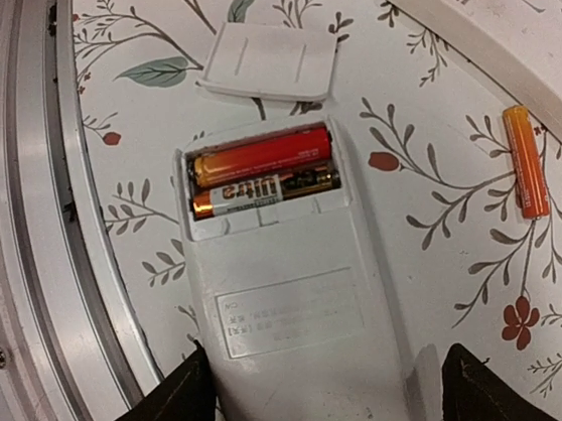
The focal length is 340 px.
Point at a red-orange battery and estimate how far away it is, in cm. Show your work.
Pixel: (264, 157)
Edges: (195, 173), (329, 140)
Span in the image = sqrt((329 - 195)**2 + (173 - 140)**2) = 138 px
Actual span ~ 4.2 cm
Depth = focal length * actual span / span in the image = 340 * 4.2 / 138 = 10.3 cm
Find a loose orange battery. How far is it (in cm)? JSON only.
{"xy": [527, 160], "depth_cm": 11.1}
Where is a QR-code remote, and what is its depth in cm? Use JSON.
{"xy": [493, 21], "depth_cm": 11.0}
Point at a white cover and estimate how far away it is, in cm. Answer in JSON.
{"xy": [270, 61], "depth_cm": 12.3}
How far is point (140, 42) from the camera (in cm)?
12.7
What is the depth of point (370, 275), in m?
0.09
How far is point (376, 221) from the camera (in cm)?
11.2
